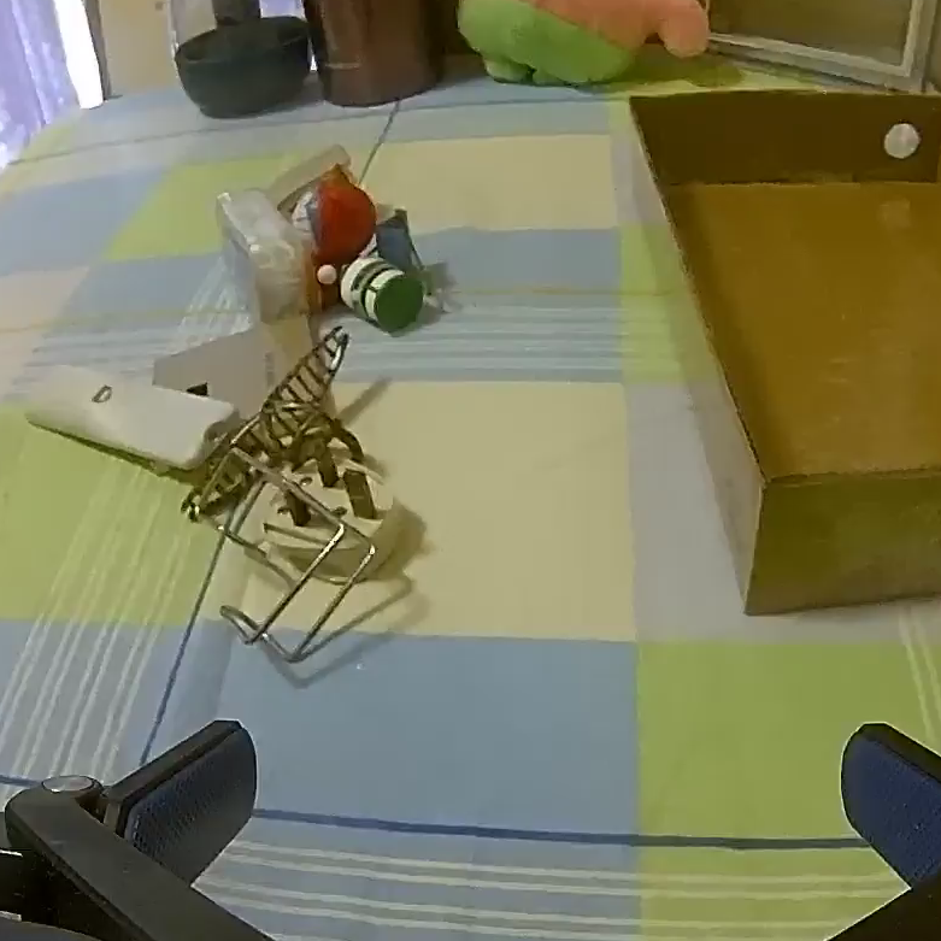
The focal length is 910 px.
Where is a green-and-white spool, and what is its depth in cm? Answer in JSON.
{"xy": [381, 292], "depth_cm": 43.5}
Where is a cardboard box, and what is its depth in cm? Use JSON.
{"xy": [936, 395], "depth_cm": 39.0}
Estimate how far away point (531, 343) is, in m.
0.44
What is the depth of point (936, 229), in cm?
49.4
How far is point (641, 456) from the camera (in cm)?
37.8
